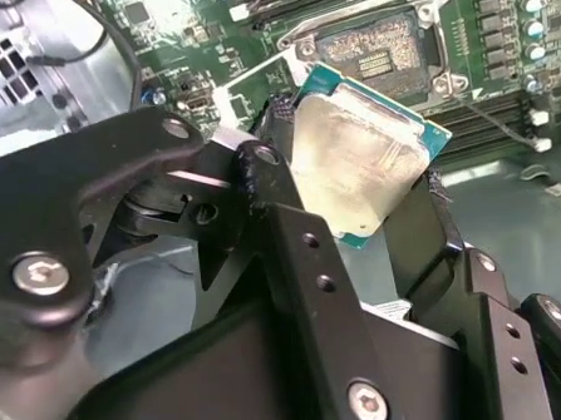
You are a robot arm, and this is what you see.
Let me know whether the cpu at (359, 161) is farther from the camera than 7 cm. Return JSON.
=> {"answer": true}
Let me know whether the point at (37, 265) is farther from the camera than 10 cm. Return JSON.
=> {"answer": false}
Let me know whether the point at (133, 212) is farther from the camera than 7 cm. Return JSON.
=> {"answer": true}
